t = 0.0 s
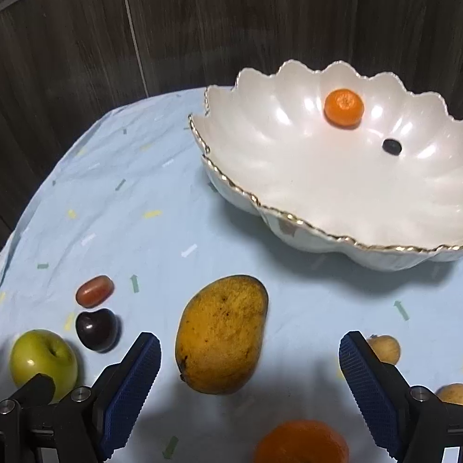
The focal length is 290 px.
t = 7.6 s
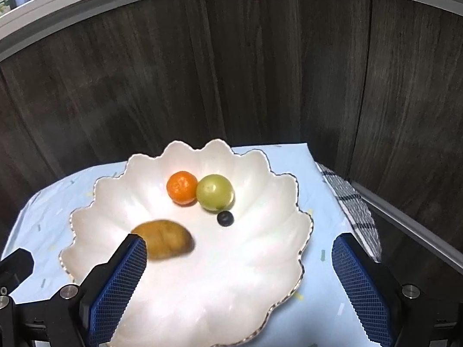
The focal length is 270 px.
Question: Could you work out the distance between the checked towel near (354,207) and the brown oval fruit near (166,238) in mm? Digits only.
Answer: 250

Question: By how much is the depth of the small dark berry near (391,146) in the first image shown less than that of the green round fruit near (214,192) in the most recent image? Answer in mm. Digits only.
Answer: 66

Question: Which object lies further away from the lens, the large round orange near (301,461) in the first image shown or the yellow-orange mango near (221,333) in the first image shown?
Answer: yellow-orange mango

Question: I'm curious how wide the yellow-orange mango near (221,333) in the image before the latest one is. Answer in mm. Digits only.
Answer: 47

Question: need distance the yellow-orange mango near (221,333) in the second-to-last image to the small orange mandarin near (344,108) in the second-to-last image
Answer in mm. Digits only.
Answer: 270

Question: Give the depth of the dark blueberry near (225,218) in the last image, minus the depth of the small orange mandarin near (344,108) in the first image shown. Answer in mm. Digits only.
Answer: 60

